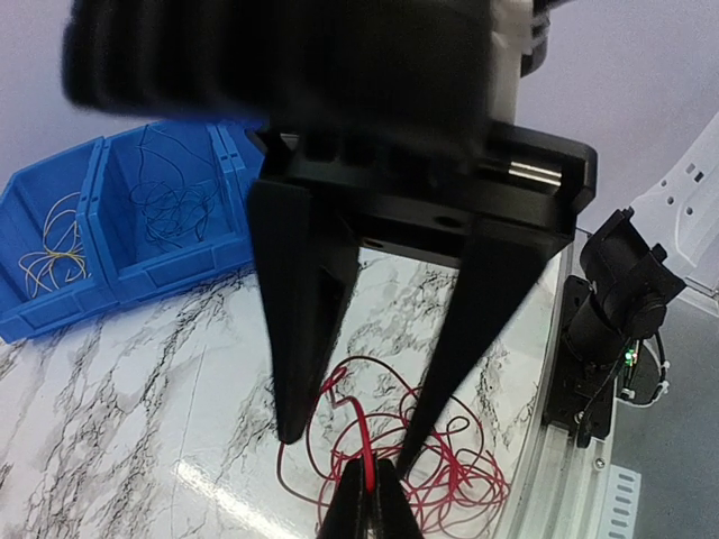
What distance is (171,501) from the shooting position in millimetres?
230

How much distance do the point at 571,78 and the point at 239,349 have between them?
0.479m

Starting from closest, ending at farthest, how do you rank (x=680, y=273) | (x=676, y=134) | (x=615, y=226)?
1. (x=680, y=273)
2. (x=615, y=226)
3. (x=676, y=134)

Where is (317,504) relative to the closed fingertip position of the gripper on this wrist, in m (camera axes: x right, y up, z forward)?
(-0.037, -0.113, 0.148)

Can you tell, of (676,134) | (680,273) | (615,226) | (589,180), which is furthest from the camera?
(676,134)

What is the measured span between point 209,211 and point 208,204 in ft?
0.058

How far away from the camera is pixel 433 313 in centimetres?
37.0

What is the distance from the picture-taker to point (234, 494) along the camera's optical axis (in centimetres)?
24.0

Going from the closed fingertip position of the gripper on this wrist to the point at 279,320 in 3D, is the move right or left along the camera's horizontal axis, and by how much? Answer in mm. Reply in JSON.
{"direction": "left", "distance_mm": 26}

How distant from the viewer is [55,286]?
0.353 meters

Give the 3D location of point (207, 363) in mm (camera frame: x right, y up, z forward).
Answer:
(-145, -78, 319)

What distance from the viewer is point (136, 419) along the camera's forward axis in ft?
0.894

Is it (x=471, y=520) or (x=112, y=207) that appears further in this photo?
(x=112, y=207)

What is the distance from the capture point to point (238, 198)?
1.128 feet

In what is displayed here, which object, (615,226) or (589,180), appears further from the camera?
(615,226)

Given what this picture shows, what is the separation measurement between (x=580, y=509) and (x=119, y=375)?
423 mm

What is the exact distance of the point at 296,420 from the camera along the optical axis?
11.3 cm

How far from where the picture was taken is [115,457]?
24.6 centimetres

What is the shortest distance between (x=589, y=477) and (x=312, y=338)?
292 mm

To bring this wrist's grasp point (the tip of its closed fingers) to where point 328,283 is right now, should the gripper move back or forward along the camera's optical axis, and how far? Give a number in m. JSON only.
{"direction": "forward", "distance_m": 0.019}

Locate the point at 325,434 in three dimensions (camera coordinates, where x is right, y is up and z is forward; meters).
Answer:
(-0.033, -0.124, 0.281)

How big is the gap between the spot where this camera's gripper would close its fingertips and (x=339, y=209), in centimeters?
7.4

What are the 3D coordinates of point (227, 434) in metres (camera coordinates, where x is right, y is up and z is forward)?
(-0.112, -0.126, 0.274)

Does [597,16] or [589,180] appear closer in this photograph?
[589,180]

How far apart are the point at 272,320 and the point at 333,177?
43 millimetres

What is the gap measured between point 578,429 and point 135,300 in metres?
0.459

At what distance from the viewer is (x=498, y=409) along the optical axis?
299 mm
